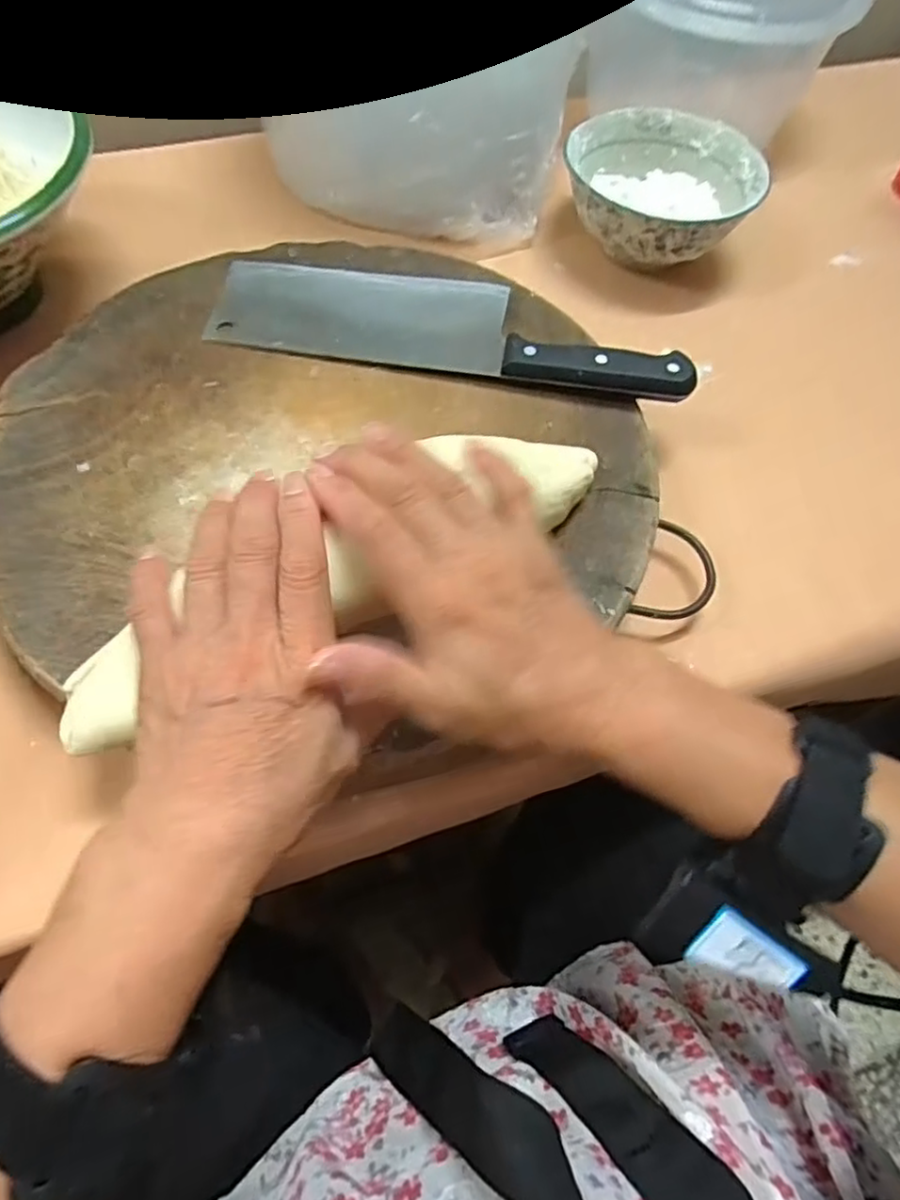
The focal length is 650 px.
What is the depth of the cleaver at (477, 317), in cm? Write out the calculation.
Endpoints: (214, 307), (697, 372)
True span ≈ 30.1 cm
Apparent span = √((697 - 214)² + (372 - 307)²) = 487 px
Depth = focal length × true span / apparent span = 650 × 30.1 / 487 = 40.2 cm
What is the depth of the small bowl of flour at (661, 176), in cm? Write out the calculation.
Endpoints: (569, 180), (771, 180)
True span ≈ 15.6 cm
Apparent span = 771 - 569 = 202 px
Depth = focal length × true span / apparent span = 650 × 15.6 / 202 = 50.2 cm
